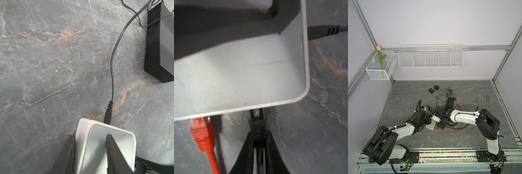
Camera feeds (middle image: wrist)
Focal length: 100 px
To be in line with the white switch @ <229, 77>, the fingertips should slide 2 cm left.
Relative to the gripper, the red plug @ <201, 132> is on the left.
